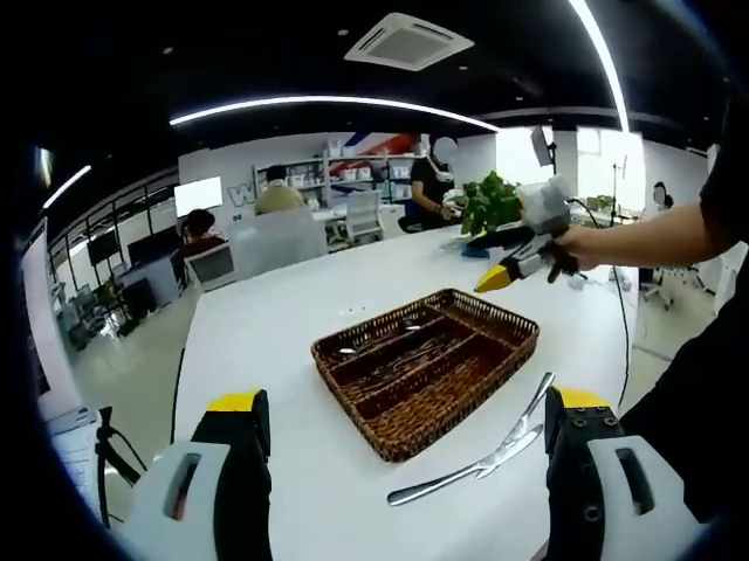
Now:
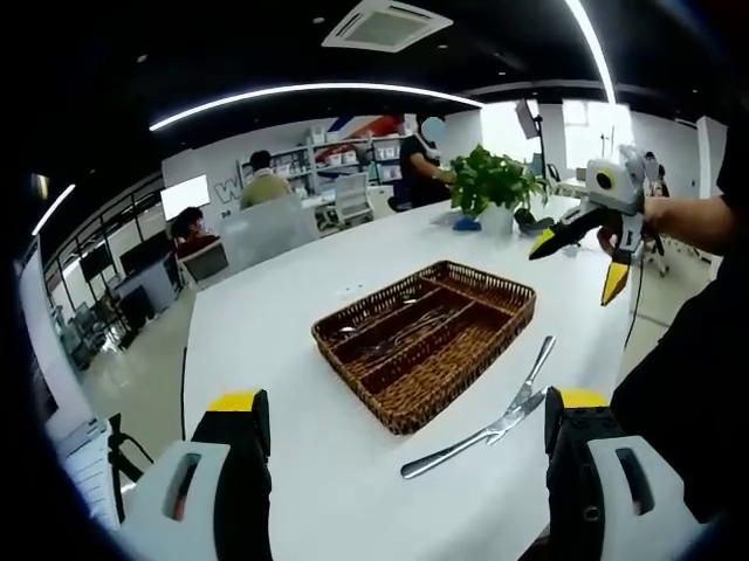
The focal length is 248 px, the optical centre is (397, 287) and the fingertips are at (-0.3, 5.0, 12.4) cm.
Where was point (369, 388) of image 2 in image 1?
[363, 414]
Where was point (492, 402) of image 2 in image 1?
[485, 436]
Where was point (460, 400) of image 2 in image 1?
[454, 432]
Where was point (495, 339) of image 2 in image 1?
[494, 373]
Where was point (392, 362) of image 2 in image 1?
[389, 390]
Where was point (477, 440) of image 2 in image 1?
[467, 473]
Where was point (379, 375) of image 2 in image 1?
[375, 401]
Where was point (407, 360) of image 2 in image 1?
[404, 388]
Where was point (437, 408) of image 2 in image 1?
[430, 439]
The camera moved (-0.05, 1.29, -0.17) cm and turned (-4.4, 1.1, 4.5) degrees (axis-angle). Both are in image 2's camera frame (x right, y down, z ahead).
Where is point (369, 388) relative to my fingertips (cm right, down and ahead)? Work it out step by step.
In image 1: (363, 414)
Lens distortion: small
Corrected for the turn = (363, 414) rotated by (4.4, -1.1, -4.5) degrees = (368, 393)
Parallax in y = 393 - 388 = 5 px, too small to triangulate
Estimated depth ≈ 31.8 cm
Right of the camera ≈ -3.9 cm
Down from the camera ≈ 13.9 cm
From the fingertips = (right, down, depth) - fingertips = (-3.9, 13.9, 31.8) - (-0.3, 5.0, 12.4) = (-3.6, 8.9, 19.4) cm
Between the fingers? no
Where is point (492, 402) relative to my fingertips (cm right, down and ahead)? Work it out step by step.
In image 1: (485, 436)
Lens distortion: too large to triangulate
Estimated depth ≈ 28.6 cm
Right of the camera ≈ 12.5 cm
Down from the camera ≈ 15.3 cm
From the fingertips = (right, down, depth) - fingertips = (12.5, 15.3, 28.6) - (-0.3, 5.0, 12.4) = (12.8, 10.3, 16.2) cm
Between the fingers? no
